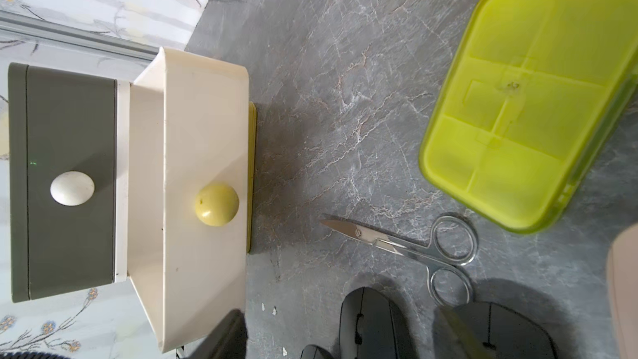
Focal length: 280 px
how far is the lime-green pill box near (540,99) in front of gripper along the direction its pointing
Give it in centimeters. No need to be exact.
5 centimeters

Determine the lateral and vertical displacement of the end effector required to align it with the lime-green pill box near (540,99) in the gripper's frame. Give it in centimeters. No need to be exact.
8 centimeters to the right / 6 centimeters up

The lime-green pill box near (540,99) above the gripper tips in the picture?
yes

